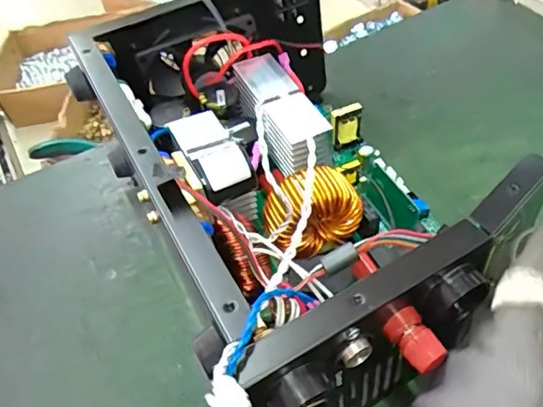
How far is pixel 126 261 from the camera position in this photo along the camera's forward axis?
0.408 m

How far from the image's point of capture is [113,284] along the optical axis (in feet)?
1.301

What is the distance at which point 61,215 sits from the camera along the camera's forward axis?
458 mm

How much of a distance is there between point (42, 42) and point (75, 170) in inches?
13.99

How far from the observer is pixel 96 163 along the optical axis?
491mm

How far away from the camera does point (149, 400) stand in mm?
335

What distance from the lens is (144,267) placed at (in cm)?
40.4

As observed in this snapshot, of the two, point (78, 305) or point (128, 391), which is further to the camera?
point (78, 305)

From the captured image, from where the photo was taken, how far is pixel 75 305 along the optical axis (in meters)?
0.387

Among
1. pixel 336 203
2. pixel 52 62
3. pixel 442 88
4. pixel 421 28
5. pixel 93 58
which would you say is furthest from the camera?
pixel 52 62

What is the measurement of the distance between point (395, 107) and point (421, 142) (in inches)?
1.85

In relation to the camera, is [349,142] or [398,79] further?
[398,79]

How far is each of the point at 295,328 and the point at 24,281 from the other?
280mm

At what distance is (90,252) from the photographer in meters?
0.422

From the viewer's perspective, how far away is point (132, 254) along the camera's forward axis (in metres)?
0.412

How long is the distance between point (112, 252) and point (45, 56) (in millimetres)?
453

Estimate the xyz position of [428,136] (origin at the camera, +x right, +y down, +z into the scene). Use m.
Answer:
(0.140, -0.059, 0.461)

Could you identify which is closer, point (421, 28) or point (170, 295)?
point (170, 295)

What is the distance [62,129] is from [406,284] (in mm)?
518

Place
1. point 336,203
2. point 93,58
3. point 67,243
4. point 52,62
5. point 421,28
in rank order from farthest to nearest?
1. point 52,62
2. point 421,28
3. point 67,243
4. point 93,58
5. point 336,203

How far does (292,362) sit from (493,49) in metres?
0.469

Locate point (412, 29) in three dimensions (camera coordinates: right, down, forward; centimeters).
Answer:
(15.2, -18.5, 56.6)

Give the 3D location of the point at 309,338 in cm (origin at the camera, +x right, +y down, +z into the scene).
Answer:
(1.5, 5.3, 20.3)
